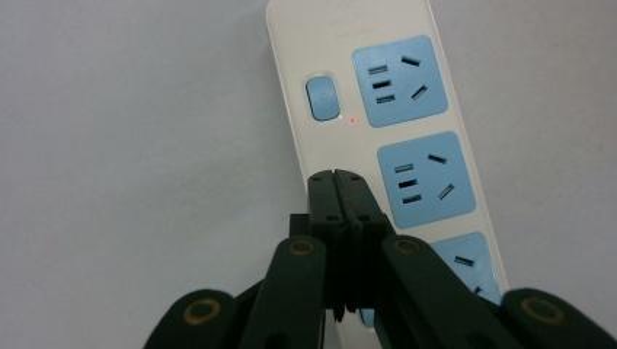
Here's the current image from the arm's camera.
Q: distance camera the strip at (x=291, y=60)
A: 0.131 m or so.
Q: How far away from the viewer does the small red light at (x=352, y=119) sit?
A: About 0.131 m from the camera.
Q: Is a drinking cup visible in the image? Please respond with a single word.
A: No
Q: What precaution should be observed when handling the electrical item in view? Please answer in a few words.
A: Keep metal out of the sockets.
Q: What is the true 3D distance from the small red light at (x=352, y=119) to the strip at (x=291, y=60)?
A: Around 0.035 m.
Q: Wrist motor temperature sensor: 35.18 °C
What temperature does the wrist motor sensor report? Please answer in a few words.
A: 35.18 °C
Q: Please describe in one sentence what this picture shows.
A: A black gripper is positioned over a white power strip with blue socket panels, which rests on a plain, light grey surface.
